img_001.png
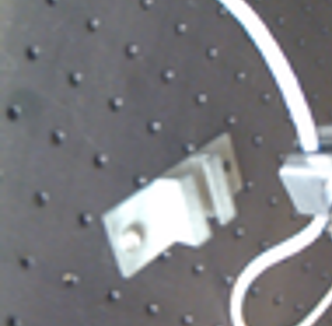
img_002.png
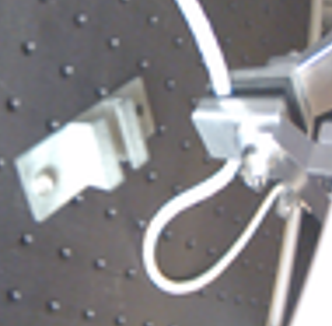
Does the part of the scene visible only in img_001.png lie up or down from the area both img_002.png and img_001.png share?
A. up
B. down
A
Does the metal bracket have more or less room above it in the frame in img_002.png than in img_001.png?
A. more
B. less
B
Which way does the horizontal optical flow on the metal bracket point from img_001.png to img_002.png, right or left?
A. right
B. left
B
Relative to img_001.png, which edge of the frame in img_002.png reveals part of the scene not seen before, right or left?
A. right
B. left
A
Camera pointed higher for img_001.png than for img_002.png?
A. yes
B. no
A
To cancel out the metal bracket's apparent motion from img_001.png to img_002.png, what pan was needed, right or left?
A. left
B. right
A
